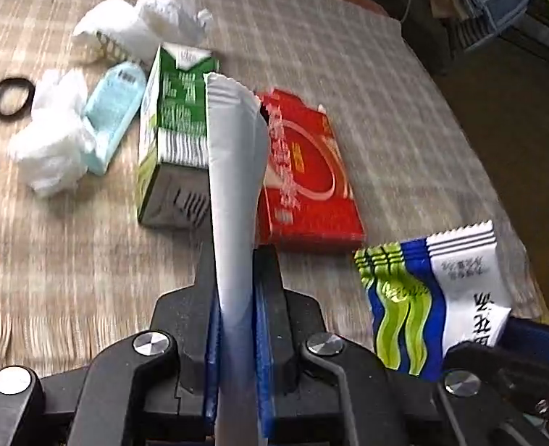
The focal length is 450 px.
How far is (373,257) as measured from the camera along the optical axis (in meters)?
0.175

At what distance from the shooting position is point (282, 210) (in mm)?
303

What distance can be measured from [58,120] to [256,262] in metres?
0.204

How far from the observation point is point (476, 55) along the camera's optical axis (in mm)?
1654

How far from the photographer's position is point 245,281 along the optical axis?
101mm

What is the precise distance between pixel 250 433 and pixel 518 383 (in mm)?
85

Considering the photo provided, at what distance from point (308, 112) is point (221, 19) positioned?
0.556ft

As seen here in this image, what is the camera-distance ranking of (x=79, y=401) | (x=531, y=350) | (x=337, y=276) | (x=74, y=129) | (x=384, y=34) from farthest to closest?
(x=384, y=34), (x=337, y=276), (x=74, y=129), (x=531, y=350), (x=79, y=401)

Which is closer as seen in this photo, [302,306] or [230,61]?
[302,306]

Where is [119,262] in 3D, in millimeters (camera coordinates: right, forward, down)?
(-93, 261, 26)

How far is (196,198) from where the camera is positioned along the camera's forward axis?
0.261 metres

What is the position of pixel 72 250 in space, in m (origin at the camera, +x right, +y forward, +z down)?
(-0.120, 0.249, 0.019)

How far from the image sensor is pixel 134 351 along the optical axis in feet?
0.262

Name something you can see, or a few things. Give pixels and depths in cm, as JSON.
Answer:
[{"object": "red box", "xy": [306, 172], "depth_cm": 33.2}, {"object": "white wrapper", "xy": [234, 208], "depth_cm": 10.5}, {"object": "green carton", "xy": [172, 136], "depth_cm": 24.5}]

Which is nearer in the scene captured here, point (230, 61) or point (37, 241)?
point (37, 241)

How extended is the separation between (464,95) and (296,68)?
114.7 cm

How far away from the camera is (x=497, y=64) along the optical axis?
1.725 m

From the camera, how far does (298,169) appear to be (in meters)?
0.329
